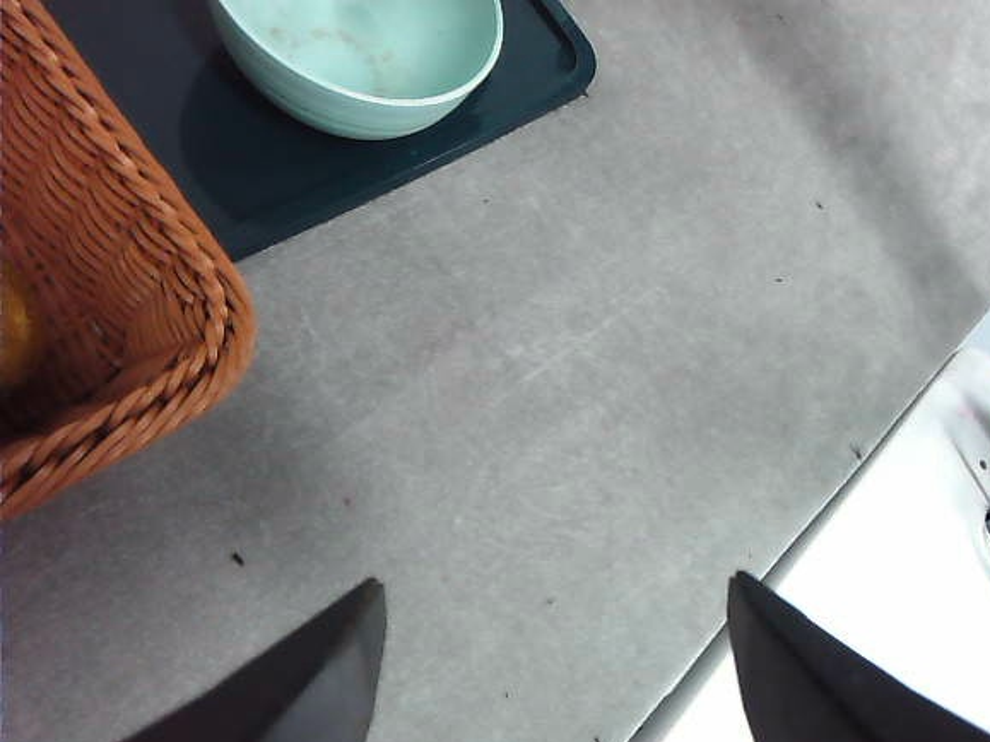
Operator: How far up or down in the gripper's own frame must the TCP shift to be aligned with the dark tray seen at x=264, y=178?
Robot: Up by 4.8 cm.
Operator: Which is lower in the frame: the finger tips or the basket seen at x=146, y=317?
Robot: The finger tips.
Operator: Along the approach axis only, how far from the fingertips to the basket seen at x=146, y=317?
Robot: About 14.5 cm.
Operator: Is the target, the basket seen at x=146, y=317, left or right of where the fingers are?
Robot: Left.
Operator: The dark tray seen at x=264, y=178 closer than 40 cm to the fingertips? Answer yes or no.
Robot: yes
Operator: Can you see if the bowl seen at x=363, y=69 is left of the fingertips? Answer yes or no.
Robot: yes
